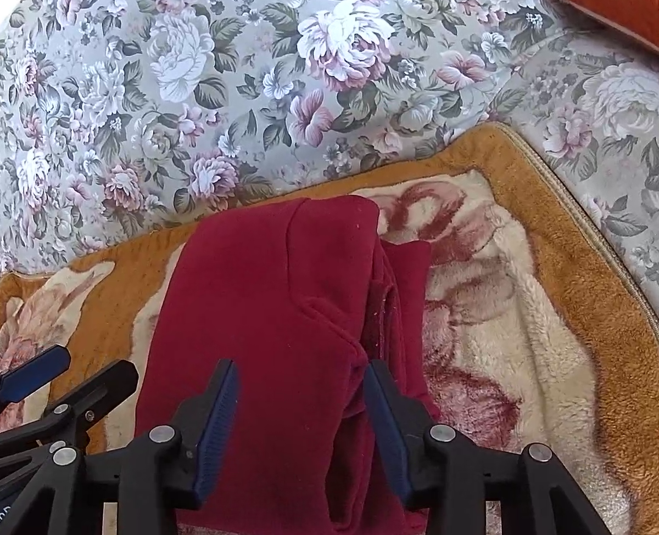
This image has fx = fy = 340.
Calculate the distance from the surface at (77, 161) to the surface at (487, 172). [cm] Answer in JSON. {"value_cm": 59.7}
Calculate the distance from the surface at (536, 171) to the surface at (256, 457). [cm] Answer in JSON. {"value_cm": 31.8}
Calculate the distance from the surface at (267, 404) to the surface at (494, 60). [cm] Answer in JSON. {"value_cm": 43.3}
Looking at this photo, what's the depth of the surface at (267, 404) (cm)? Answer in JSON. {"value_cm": 15.3}
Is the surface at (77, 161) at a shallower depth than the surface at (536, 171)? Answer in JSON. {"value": false}
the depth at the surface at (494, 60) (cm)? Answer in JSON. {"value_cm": 32.2}
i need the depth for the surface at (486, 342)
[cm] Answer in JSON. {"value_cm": 20.8}
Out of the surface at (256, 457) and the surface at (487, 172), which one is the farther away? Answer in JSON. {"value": "surface at (487, 172)"}
